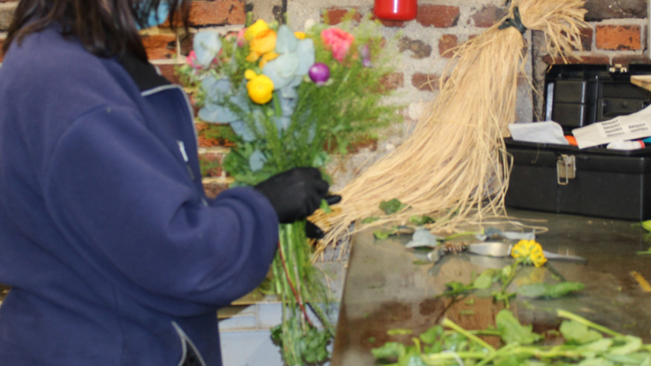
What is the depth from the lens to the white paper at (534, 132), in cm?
201.6
